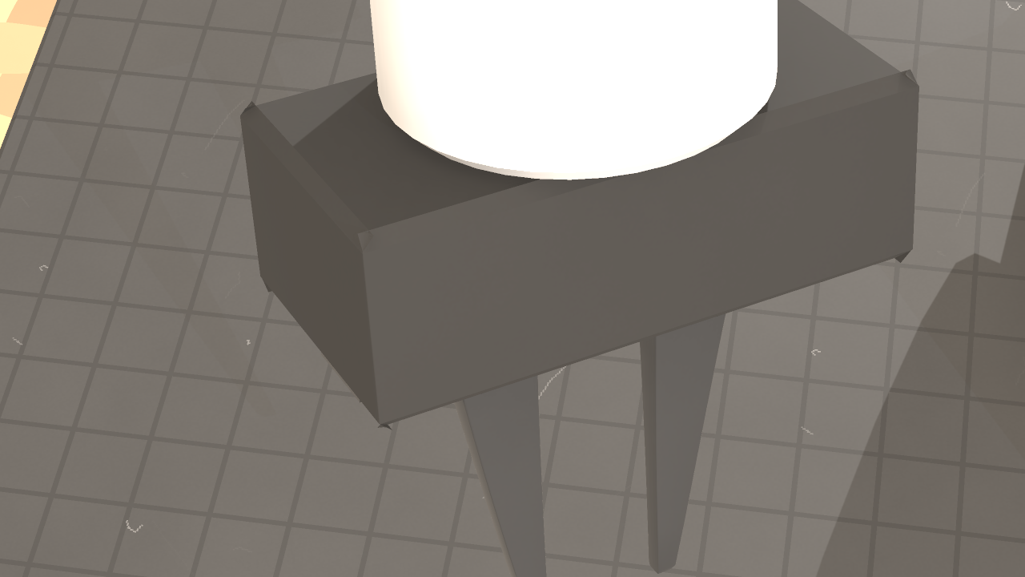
(1) How far back from the lens is the surface at x=688, y=481?
1) 115 mm
2) 296 mm
3) 185 mm
4) 475 mm
Solution: 4
(2) How far back from the lens is the surface at x=848, y=7?
1) 692 mm
2) 1162 mm
3) 3276 mm
4) 1951 mm
Solution: 1
(3) How far back from the lens is the surface at x=655, y=379?
1) 458 mm
2) 760 mm
Solution: 1
(4) How far back from the lens is the surface at x=523, y=421?
1) 447 mm
2) 928 mm
3) 1927 mm
Solution: 1
(5) How far back from the lens is the surface at x=576, y=514?
1) 592 mm
2) 283 mm
Solution: 1
(6) How far back from the lens is the surface at x=214, y=287?
1) 1345 mm
2) 639 mm
3) 2833 mm
4) 303 mm
Solution: 2
(7) I'd like the distance from the camera to the surface at x=601, y=570.
1) 272 mm
2) 1250 mm
3) 583 mm
Solution: 3
(8) The surface at x=576, y=514 from the surface at x=601, y=570, distance?
1) 27 mm
2) 17 mm
3) 45 mm
Solution: 2
